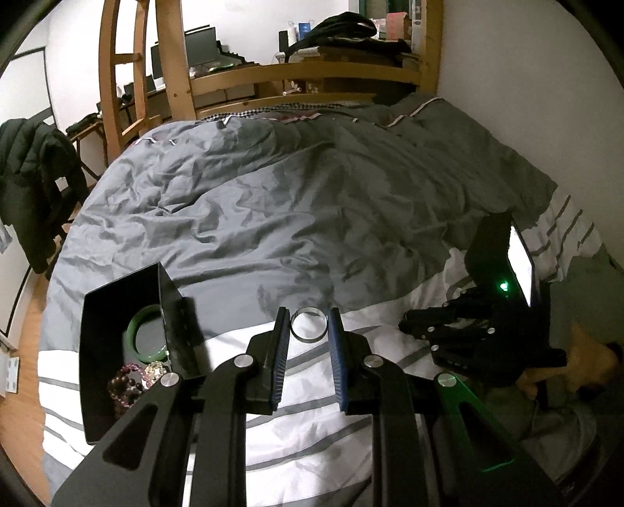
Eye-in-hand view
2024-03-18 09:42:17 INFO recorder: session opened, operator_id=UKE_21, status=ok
<question>Please verify whether the lens is less than 10 centimeters from the open black box at (116,288).</question>
<answer>no</answer>
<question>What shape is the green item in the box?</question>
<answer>A round ring, like a bangle</answer>
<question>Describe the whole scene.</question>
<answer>A rumpled bed with a grey and white striped cover fills most of the view, with a wooden frame and a cluttered desk area behind it. Two black gripper jaws reach in from the bottom with a silvery ring between them, and an open black box with bracelets sits on the left. On the right, a hand is near another black device with a bright screen and a green light, and a dark jacket hangs at the far left.</answer>
<question>The surface at (120,261) is further than the striped white duvet at (312,436) by how much?</question>
<answer>12.0 centimeters</answer>
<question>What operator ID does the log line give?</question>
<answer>The operator ID in the log line is UKE_21.</answer>
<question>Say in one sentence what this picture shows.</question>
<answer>A black gripper holds a silvery ring above a bed with a grey and white striped cover, next to an open black box of jewellery.</answer>
<question>Work out how far the surface at (413,267) is from the camera's viewpoint.</question>
<answer>28.1 centimeters</answer>
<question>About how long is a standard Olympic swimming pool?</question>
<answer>A standard Olympic swimming pool is 50 metres long.</answer>
